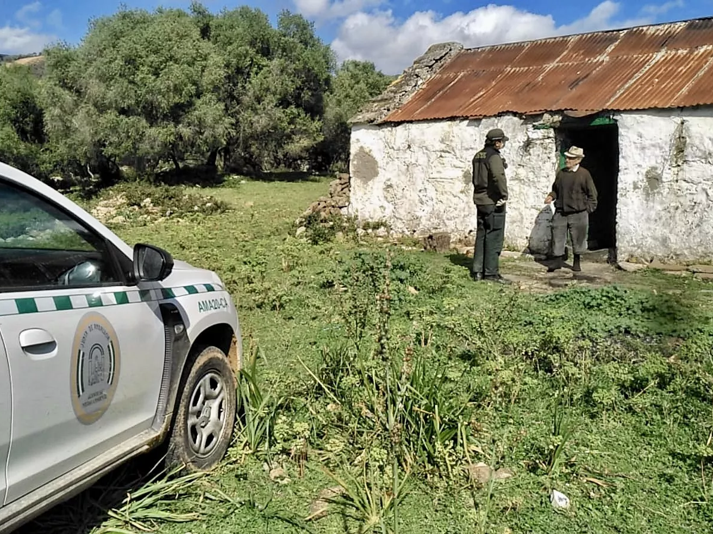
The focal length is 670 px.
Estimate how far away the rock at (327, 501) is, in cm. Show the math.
Endpoints: (339, 485), (307, 521)
Physical size ≈ 24.6 cm
Apparent size = √((339 - 307)² + (521 - 485)²) = 48 px
Distance = focal length × physical size / apparent size = 670 × 24.6 / 48 = 343.4 cm
